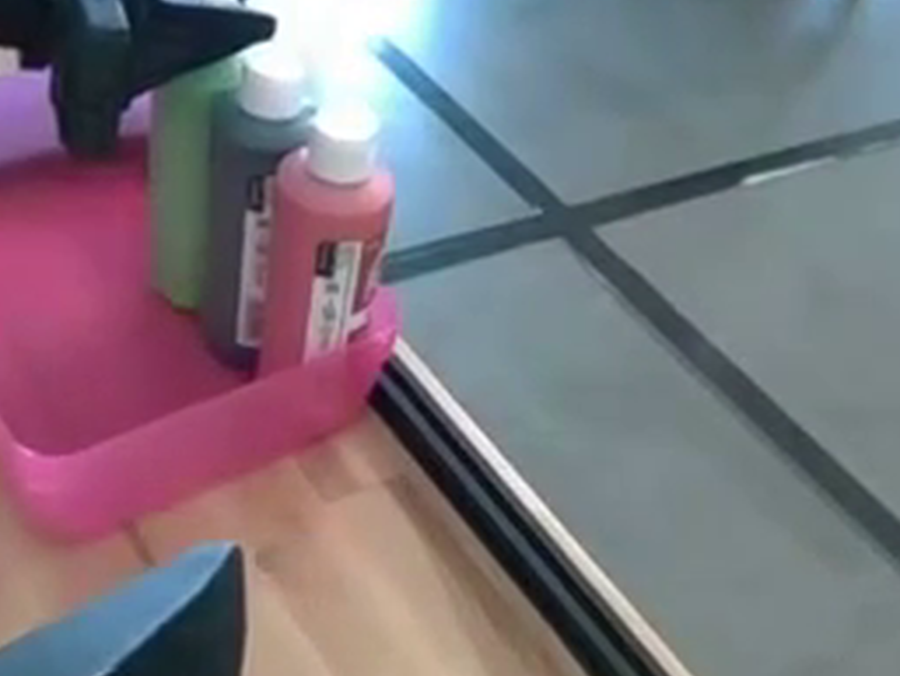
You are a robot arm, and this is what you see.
Prompt: Can you estimate how long the red bottle seen at (334,183) is? Roughly is fine. Don't use digits.
Response: Eleven centimetres

Prompt: Can I get the width of the red bottle seen at (334,183)? Roughly is fine. Don't use digits.
Response: Five centimetres

Prompt: How far would I have to move to get from the green bottle seen at (183,96) to the red bottle seen at (334,183) in a straight line? Roughly is fine. Don't use digits.
Response: Nine centimetres

Prompt: How far is the green bottle seen at (183,96) from where the picture was taken? Roughly is fine. Don't use digits.
Response: Fifty centimetres

